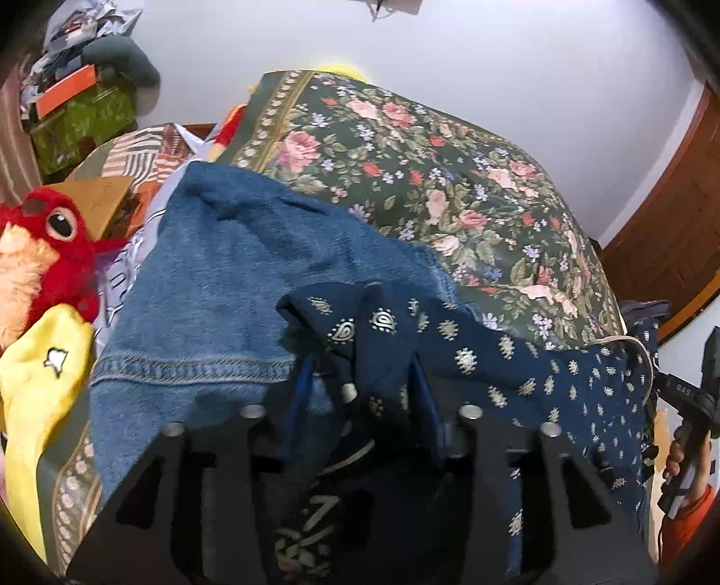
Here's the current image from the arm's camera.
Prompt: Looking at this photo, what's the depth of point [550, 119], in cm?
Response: Estimated at 93.5 centimeters.

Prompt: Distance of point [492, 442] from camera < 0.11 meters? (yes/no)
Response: yes

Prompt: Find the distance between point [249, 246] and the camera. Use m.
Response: Estimated at 0.149 meters.

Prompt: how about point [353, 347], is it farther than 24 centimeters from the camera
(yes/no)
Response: no

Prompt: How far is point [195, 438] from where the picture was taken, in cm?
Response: 6.2 centimeters.

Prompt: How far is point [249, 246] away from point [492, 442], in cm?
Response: Close to 14.8 centimeters.

